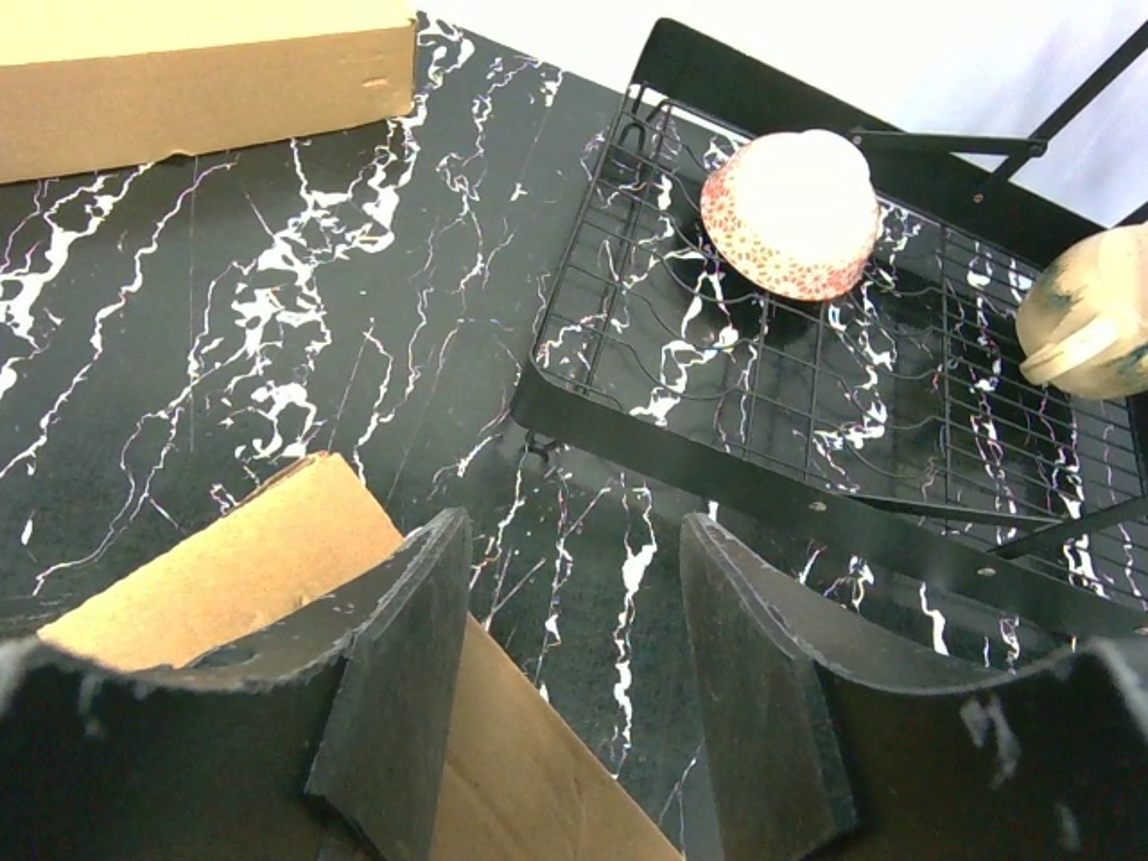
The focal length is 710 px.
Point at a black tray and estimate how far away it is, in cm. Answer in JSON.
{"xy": [887, 399], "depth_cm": 45.2}
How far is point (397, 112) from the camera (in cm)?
43.4
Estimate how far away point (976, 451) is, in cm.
45.4
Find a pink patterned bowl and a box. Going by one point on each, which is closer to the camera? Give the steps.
Pink patterned bowl: at (791, 214), depth ≈ 40.5 cm
Box: at (117, 81), depth ≈ 33.5 cm
Depths: 33.5 < 40.5
Closer to the camera: box
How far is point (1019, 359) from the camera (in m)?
0.506
